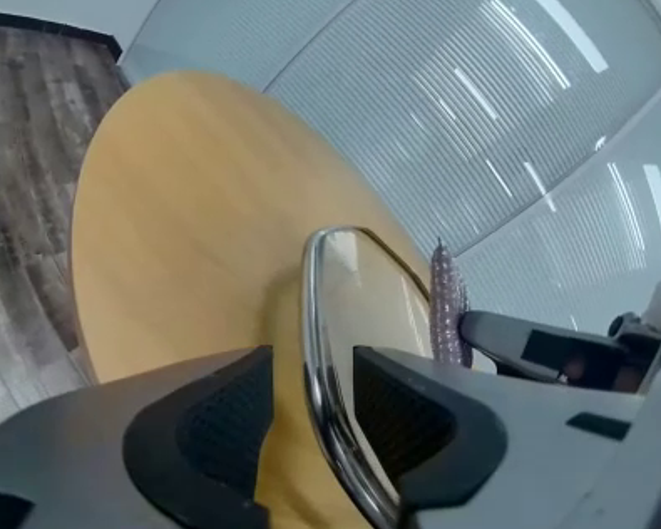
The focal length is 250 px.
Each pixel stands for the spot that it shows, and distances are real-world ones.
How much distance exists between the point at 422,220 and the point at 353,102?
1.769 feet

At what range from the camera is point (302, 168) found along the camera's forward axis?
1.421 ft

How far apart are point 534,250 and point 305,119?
1087 millimetres

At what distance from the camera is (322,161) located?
0.568 m

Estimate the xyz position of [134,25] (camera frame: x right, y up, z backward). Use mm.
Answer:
(-1239, 1479, -896)

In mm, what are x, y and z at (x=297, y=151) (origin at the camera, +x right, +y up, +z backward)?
(-65, 224, -465)

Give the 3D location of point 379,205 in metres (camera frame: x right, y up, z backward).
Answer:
(0.170, 0.203, -0.849)

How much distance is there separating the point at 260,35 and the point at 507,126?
3.615 ft

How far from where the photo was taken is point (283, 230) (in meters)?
0.276

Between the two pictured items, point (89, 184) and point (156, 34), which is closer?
point (89, 184)

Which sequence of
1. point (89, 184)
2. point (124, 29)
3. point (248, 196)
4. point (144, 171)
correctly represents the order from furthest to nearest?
point (124, 29) → point (248, 196) → point (144, 171) → point (89, 184)

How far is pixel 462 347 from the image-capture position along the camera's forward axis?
0.164 m

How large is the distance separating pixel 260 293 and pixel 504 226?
1027 mm

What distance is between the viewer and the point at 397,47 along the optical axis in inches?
28.93

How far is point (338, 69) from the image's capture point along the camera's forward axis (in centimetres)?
81.9

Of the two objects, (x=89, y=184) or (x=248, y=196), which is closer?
(x=89, y=184)

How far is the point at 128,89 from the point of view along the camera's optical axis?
1020mm

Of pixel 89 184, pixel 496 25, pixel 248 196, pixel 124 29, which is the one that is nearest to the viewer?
pixel 89 184

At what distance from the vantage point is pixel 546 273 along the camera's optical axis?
0.905m

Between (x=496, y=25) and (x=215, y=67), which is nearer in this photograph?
(x=496, y=25)

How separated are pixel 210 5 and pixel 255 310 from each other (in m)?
1.549

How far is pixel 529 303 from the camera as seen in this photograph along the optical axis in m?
0.969

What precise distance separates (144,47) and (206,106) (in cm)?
157.8
